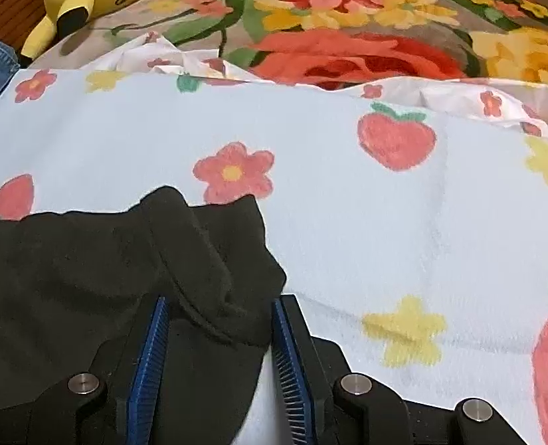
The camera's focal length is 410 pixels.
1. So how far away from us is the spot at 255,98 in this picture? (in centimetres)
It's about 19.6 centimetres away.
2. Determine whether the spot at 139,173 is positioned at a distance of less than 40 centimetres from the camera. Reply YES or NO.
YES
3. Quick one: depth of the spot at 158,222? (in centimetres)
That's 13.9 centimetres.
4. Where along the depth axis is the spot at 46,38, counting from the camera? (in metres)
I'd say 0.748 metres.
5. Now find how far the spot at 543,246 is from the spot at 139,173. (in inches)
Straight line: 6.9 inches.
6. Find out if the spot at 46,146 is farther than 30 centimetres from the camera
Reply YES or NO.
NO
